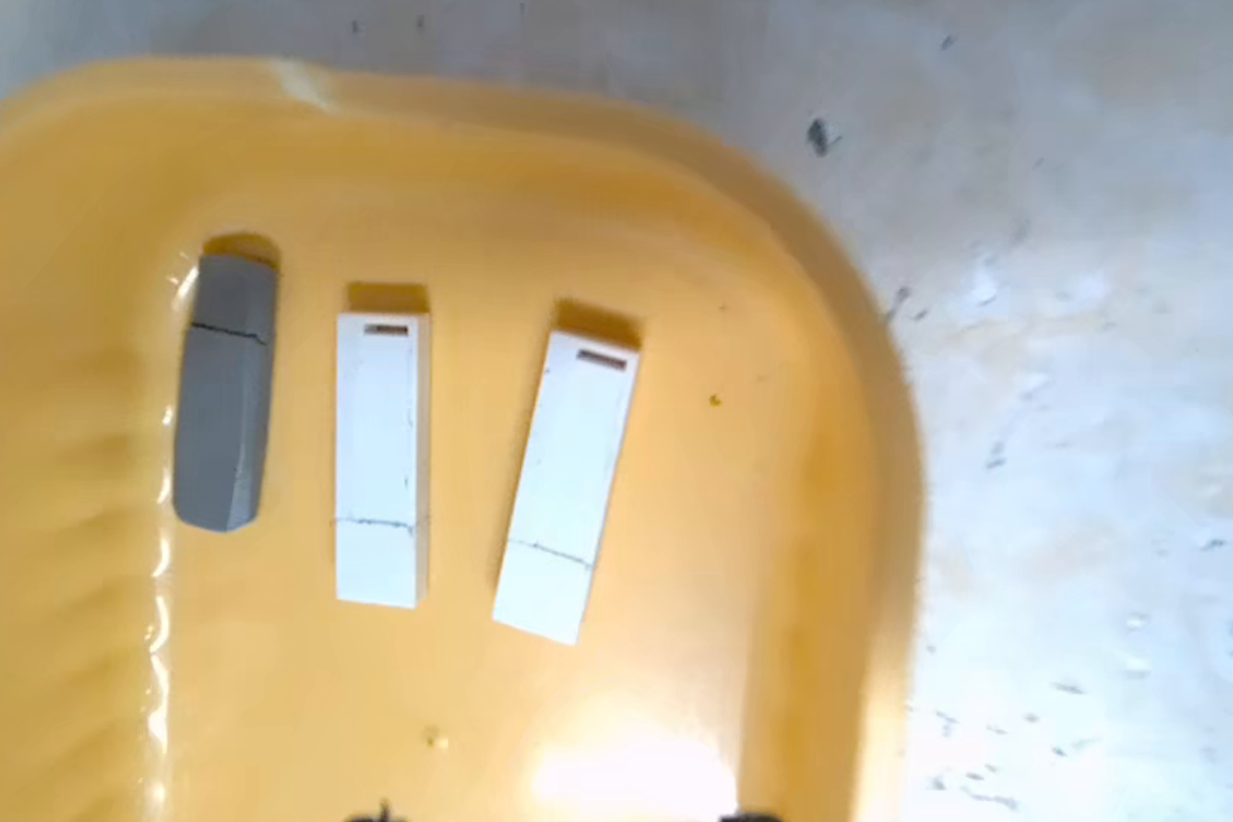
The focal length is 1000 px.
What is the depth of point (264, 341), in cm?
19.9
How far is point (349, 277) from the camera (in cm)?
20.1
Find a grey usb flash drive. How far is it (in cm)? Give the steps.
Position in the image: (225, 392)
Edges: (212, 530), (237, 255)
Apparent size = √((237 − 212)² + (530 − 255)²) = 276 px
Actual size ≈ 5.1 cm
Depth = focal length × actual size ÷ apparent size = 1000 × 5.1 ÷ 276 = 18.5 cm
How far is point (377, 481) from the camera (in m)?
0.196
